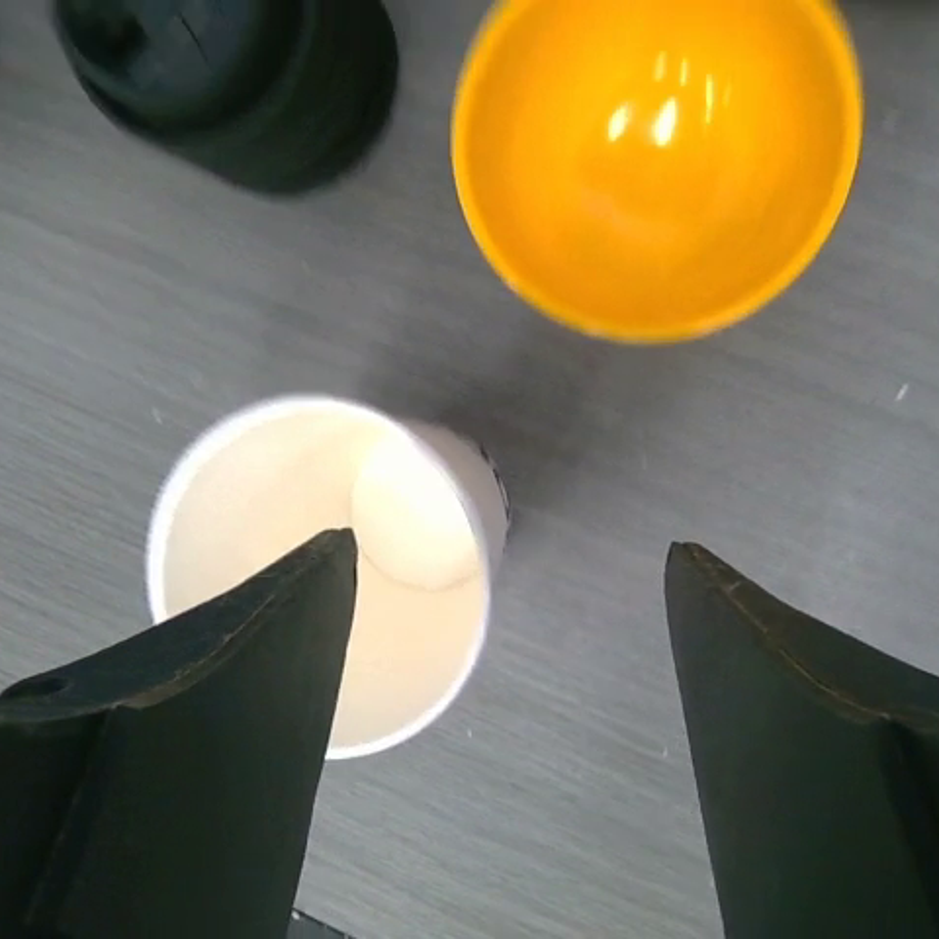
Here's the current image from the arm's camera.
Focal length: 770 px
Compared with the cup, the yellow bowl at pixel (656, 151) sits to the right in the photo.
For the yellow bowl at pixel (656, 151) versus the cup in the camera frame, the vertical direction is up.
